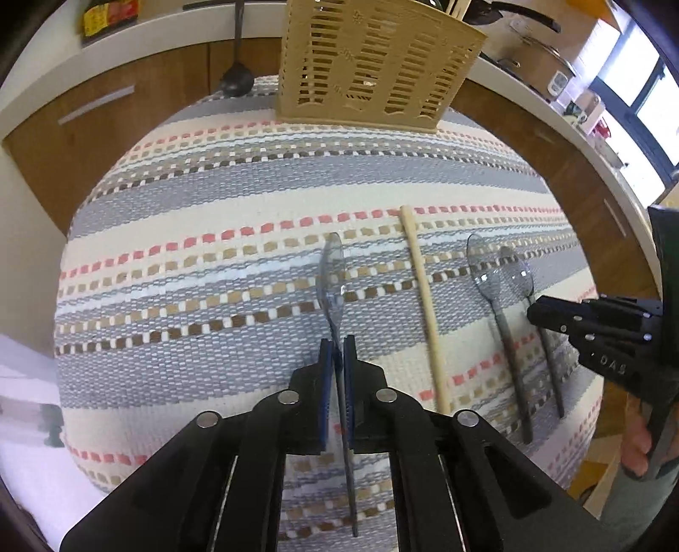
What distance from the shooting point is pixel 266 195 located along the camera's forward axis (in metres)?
0.168

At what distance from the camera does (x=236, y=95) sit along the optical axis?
21.5 centimetres

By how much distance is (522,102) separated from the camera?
35.1cm

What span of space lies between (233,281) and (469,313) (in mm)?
154

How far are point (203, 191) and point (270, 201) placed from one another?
0.051 m

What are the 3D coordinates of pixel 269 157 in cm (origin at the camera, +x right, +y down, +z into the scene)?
(-5.5, -9.7, 18.4)

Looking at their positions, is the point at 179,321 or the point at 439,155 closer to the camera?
the point at 179,321

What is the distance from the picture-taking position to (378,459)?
0.375 ft

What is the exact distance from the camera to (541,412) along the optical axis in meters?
0.143

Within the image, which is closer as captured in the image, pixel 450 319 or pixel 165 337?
pixel 165 337

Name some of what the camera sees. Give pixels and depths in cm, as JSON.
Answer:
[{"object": "slotted beige plastic basket", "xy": [374, 64], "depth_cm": 16.4}, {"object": "matt wooden chopstick", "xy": [425, 297], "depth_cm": 15.8}]

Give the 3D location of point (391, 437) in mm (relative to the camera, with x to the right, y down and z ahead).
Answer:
(15, 45, 64)

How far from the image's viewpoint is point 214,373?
11.7 centimetres

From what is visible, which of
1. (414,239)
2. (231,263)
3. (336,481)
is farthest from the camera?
(414,239)

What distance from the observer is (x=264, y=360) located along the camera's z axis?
126 millimetres

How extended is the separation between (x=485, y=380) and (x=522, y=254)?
0.444 ft

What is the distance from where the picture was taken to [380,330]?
0.478 feet

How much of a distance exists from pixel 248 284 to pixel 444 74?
25.7 cm
